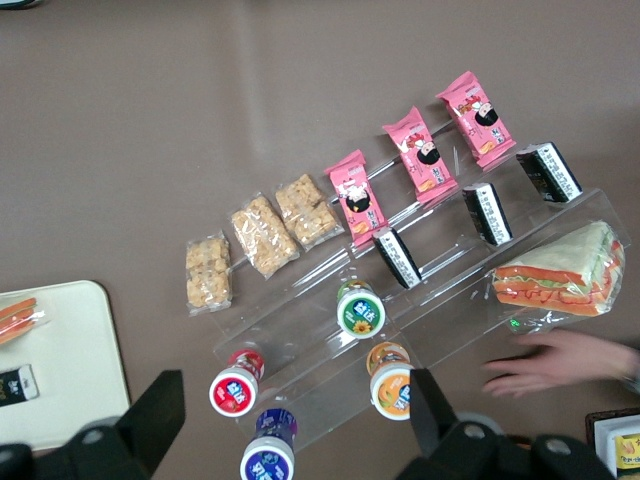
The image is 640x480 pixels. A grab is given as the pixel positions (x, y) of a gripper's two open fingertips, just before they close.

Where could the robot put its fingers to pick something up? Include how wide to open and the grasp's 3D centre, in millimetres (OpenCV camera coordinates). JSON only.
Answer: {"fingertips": [[376, 266], [413, 246]], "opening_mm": 52, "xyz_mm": [90, 20, 492]}

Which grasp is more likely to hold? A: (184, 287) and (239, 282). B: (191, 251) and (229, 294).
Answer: A

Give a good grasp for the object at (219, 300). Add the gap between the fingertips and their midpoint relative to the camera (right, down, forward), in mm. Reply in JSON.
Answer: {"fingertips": [[183, 277], [237, 270]], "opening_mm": 85, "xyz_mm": [-173, 51, 585]}

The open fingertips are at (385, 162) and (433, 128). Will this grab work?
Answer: Yes

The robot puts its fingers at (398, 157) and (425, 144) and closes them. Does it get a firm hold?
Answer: No

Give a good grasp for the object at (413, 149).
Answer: [[387, 170], [441, 140]]

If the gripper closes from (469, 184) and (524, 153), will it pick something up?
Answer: No

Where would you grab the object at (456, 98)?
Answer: [[451, 147], [495, 107]]

